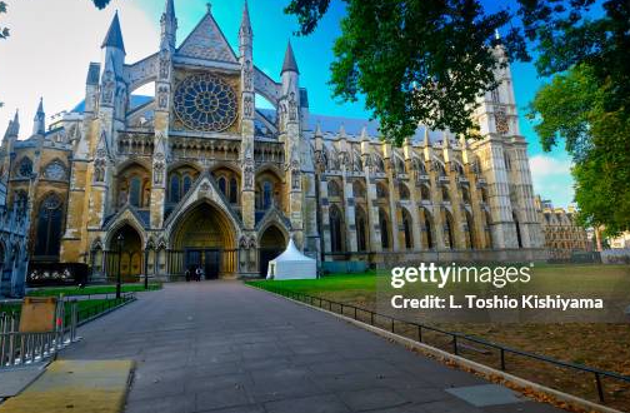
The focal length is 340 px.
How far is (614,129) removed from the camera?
1750cm

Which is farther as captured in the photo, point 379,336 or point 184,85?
point 184,85

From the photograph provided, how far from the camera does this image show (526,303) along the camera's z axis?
932 cm

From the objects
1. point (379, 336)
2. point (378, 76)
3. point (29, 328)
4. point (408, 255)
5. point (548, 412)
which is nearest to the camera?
point (548, 412)

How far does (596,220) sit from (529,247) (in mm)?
24026

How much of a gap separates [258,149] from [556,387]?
30.3 m

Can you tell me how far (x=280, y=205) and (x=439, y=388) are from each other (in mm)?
29154

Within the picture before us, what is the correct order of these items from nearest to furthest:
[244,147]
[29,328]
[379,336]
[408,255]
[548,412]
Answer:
[548,412]
[29,328]
[379,336]
[244,147]
[408,255]

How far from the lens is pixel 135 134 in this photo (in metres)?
29.0

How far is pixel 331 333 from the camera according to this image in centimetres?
763

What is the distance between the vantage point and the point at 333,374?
16.0 ft

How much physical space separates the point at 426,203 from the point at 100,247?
37460mm

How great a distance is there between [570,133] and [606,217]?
9139mm

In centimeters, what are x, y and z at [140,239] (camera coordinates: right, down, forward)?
(-1432, 270, 2795)

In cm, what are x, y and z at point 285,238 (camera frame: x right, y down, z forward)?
(-266, 284, 3078)

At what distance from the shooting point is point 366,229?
138ft

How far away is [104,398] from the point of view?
395 cm

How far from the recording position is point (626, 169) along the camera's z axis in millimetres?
17813

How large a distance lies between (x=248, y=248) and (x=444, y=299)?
68.2 ft

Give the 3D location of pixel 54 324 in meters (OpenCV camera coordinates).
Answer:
(-4.48, 2.03, 5.84)

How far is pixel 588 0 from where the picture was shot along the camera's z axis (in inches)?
340

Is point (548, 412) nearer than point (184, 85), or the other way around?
point (548, 412)
